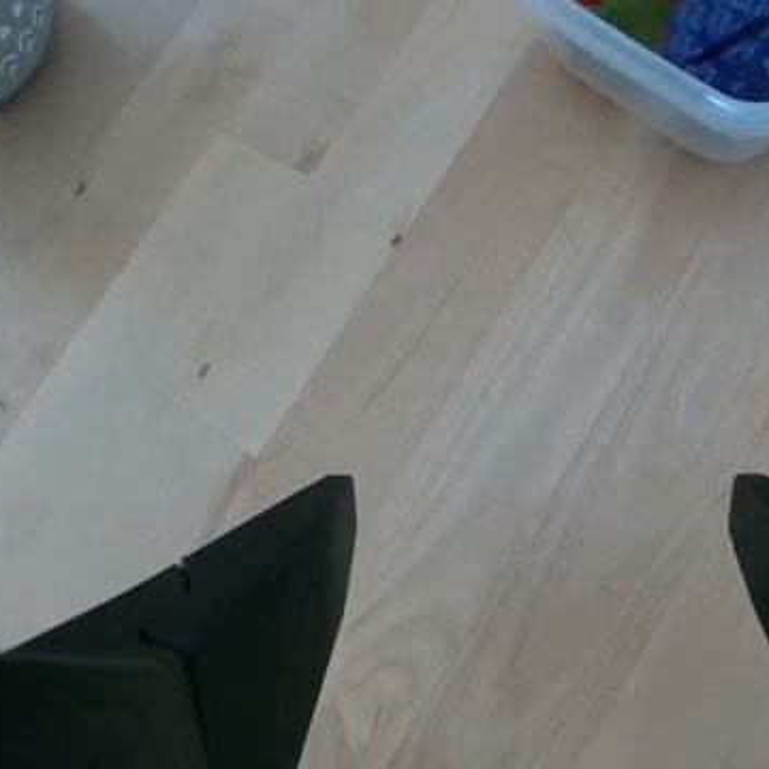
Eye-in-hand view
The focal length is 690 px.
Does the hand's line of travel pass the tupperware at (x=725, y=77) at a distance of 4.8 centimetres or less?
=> No.
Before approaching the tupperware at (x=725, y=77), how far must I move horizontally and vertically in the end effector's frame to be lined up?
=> 5.8 centimetres right and 7.2 centimetres up.
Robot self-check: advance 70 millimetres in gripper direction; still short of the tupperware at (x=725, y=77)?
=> Yes.
